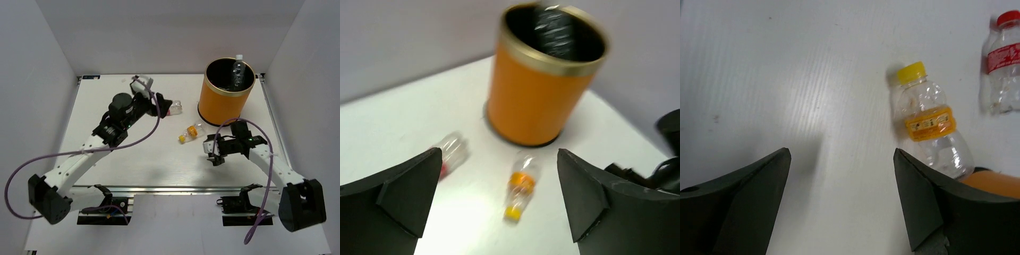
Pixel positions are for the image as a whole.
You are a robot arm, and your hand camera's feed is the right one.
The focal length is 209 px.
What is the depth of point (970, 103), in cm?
32.7
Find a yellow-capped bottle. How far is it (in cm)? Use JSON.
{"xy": [927, 124], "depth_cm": 22.9}
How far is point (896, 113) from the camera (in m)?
0.268
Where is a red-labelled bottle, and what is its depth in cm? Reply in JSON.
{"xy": [1003, 59], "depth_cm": 30.6}
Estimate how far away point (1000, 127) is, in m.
0.360
